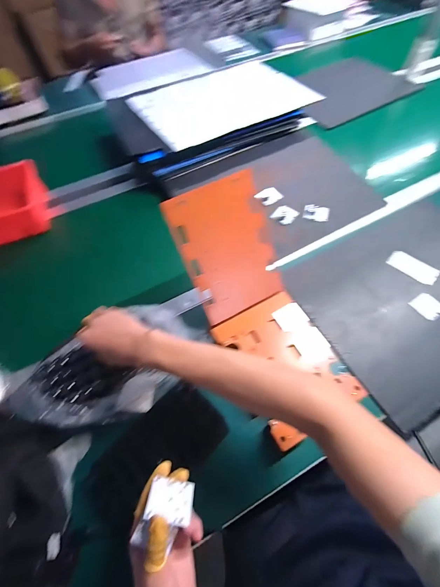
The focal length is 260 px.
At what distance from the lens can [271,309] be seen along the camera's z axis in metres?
0.53

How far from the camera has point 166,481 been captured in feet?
1.00

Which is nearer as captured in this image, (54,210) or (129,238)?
(54,210)

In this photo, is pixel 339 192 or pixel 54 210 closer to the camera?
pixel 339 192

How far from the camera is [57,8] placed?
110.7 cm

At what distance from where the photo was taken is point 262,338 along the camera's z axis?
502mm

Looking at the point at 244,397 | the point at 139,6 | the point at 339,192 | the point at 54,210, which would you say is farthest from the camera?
the point at 139,6

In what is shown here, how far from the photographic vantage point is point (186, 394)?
0.45 meters

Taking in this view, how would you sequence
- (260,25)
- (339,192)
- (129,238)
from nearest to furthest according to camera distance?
(339,192) → (129,238) → (260,25)

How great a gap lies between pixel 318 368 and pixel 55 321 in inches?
31.23

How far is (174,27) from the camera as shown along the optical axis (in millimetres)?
1733

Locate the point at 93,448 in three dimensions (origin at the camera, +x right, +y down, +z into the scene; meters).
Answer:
(-0.207, 0.254, 0.434)

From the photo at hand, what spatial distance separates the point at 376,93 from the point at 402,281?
1014mm

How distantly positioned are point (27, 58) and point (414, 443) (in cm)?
281.8

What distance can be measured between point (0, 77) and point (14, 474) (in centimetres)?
127.7

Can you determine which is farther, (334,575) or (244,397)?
(334,575)

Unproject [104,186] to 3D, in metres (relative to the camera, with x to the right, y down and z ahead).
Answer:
(-0.341, -0.316, 0.784)

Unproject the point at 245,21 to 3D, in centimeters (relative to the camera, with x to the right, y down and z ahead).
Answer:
(17.7, -186.7, 182.1)

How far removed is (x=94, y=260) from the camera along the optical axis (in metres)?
0.85

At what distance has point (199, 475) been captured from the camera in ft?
1.35

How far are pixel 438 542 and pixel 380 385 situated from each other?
336 millimetres

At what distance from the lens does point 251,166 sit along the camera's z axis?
73.4cm

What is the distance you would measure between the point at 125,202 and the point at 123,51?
0.88 meters
